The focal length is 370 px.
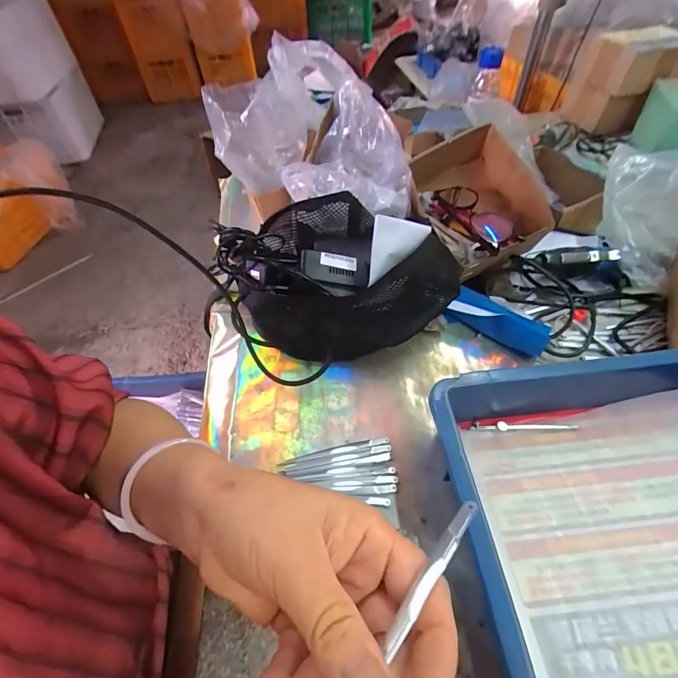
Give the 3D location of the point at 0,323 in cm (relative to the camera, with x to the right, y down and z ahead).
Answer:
(-22.1, -1.0, 24.5)

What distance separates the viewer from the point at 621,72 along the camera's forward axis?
65.8cm

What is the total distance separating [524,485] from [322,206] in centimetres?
34.6

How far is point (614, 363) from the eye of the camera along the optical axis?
1.066 feet

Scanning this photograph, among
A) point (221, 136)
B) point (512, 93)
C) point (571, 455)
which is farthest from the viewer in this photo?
point (512, 93)

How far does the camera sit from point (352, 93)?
44.4 centimetres

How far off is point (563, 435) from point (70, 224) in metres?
2.079

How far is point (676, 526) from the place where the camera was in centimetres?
30.9

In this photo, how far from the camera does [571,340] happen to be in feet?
1.399

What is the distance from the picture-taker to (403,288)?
1.258 ft

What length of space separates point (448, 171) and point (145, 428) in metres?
0.469

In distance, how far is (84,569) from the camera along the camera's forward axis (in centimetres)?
24.3

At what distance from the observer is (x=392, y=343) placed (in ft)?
1.300

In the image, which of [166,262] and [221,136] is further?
[166,262]

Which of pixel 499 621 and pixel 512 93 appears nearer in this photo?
pixel 499 621

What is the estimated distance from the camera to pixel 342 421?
384 mm

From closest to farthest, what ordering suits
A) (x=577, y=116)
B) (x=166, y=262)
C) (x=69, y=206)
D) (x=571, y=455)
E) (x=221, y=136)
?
(x=571, y=455) < (x=221, y=136) < (x=577, y=116) < (x=166, y=262) < (x=69, y=206)

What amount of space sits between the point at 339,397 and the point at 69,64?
2745 millimetres

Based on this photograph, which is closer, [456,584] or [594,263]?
[456,584]

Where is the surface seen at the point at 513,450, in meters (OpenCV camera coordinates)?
(0.165, 0.106, 0.353)

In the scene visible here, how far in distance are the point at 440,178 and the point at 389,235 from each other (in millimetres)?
210

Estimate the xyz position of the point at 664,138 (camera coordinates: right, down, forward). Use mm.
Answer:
(532, -327, 610)

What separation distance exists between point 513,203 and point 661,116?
16.84 inches
